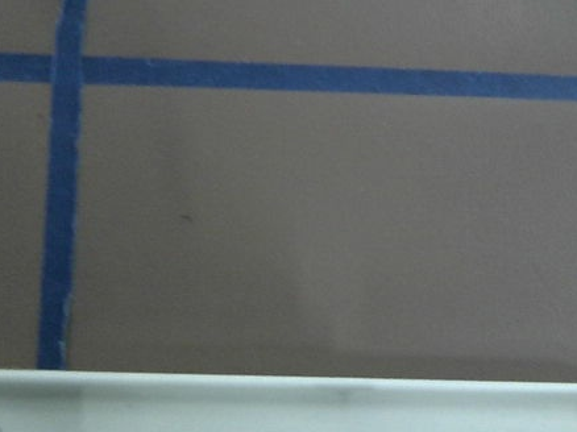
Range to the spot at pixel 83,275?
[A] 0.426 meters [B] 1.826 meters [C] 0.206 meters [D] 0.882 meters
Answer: [C]
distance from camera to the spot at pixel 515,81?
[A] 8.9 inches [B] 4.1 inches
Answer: [A]
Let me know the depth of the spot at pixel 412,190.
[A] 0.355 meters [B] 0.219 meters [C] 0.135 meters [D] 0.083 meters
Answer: [B]
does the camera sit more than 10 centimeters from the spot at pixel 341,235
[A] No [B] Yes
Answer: [B]
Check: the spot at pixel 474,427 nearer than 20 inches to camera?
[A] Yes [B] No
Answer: [A]
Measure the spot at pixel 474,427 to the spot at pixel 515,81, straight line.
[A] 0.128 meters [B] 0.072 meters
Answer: [A]
